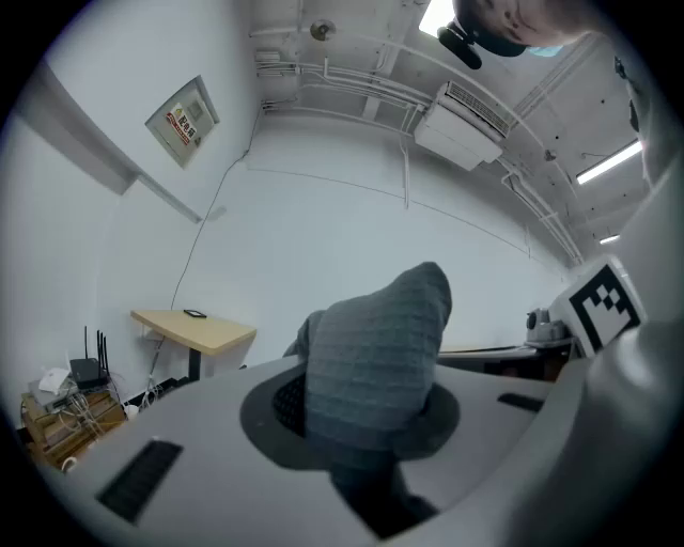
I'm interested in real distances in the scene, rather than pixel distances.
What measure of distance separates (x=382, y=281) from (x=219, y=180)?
5.175ft

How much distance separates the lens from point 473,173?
172.1cm

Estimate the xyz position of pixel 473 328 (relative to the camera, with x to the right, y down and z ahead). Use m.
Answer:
(1.328, 0.565, 1.323)

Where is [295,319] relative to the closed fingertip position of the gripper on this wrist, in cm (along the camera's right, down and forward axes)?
(-34.5, 28.1, 98.3)

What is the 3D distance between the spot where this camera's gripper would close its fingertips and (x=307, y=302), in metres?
1.060

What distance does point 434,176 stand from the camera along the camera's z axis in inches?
60.24

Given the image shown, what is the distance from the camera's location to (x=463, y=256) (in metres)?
1.418

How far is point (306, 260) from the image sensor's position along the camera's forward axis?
1.168 metres

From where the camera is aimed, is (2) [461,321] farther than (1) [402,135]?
No

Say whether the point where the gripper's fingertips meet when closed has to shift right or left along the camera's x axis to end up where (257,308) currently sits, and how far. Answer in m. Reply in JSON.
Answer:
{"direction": "left", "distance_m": 0.623}

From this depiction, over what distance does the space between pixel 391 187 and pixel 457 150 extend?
928mm

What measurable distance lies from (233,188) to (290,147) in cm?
67.2

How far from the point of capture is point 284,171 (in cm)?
125.2

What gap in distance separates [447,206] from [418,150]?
0.815m

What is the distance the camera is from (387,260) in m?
1.272

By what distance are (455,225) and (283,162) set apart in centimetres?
181.8

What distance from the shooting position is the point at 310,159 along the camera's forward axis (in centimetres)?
131.1

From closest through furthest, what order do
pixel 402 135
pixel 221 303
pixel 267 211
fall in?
pixel 221 303
pixel 267 211
pixel 402 135

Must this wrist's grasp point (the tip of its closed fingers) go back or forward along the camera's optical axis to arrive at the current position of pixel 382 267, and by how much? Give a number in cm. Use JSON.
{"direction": "forward", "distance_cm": 114.4}

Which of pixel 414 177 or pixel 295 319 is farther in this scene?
pixel 414 177

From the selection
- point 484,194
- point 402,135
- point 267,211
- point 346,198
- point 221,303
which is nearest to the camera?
point 221,303

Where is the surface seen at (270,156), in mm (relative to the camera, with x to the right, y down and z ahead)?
(-682, -1106, 1255)

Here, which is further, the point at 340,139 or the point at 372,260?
the point at 340,139

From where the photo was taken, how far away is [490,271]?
1463mm

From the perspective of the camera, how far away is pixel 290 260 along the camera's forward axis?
114.9 centimetres

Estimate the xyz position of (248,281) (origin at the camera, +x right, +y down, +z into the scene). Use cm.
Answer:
(-68.9, 6.2, 107.6)

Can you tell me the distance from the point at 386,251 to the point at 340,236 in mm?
392
